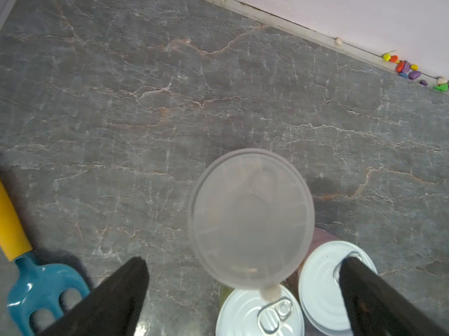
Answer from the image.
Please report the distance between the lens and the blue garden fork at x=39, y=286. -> 0.21 m
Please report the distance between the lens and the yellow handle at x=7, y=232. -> 0.21 m
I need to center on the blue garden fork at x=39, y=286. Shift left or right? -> left
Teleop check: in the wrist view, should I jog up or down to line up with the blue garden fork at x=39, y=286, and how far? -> 0.12 m down
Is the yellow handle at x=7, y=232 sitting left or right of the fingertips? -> left
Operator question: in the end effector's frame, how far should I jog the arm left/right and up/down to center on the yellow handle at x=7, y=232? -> 0.24 m left, 0.07 m down
